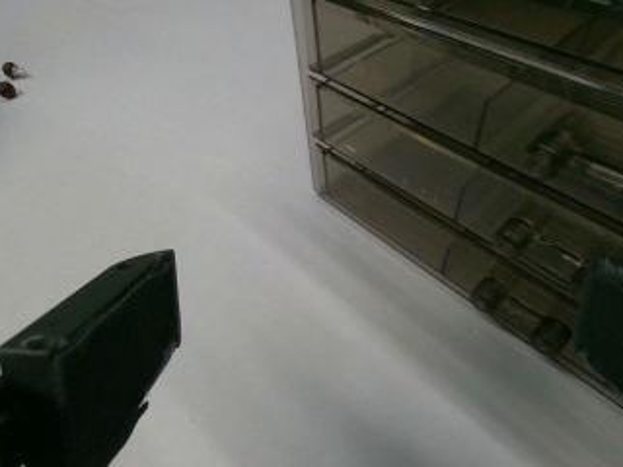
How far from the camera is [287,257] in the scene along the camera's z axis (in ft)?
0.664

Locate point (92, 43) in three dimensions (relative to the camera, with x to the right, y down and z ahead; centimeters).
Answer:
(-18.3, -15.9, 36.1)

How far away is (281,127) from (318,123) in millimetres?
82

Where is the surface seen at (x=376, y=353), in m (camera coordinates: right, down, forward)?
(0.026, 0.048, 0.168)

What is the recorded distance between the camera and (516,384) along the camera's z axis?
153 millimetres

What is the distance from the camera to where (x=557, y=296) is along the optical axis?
137 mm

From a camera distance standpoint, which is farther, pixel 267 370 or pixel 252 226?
pixel 252 226

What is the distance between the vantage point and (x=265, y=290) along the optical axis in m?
0.192

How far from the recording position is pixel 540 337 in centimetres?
14.3

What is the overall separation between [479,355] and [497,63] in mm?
107

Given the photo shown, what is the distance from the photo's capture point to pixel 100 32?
374 mm

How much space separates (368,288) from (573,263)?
0.275 ft

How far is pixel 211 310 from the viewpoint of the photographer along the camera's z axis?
18.9 cm

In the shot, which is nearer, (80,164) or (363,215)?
(363,215)

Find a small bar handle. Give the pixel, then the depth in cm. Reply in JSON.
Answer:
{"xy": [600, 179], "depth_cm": 10.4}

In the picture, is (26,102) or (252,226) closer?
(252,226)

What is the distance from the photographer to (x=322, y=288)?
190 mm

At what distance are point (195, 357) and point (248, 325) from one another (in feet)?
0.079
